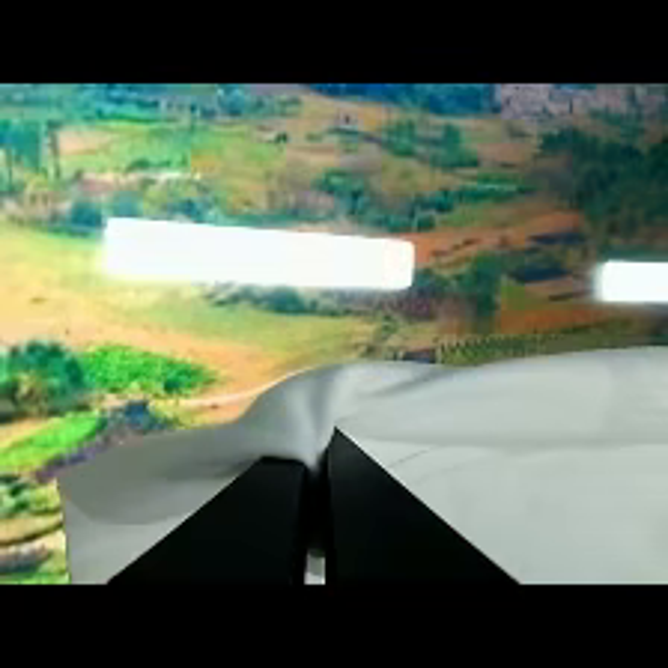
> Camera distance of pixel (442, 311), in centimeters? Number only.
26.7
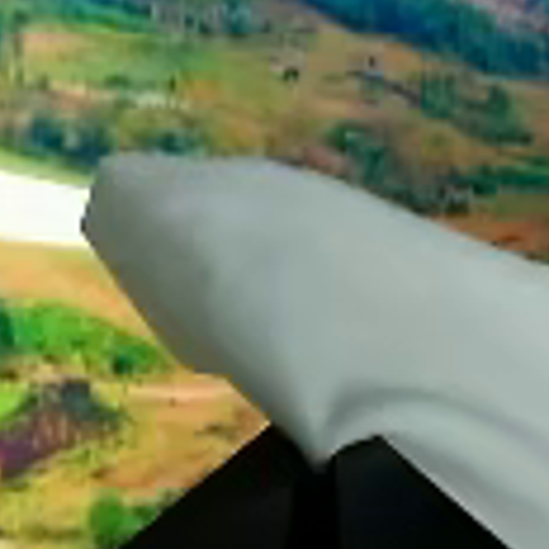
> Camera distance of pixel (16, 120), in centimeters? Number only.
28.3
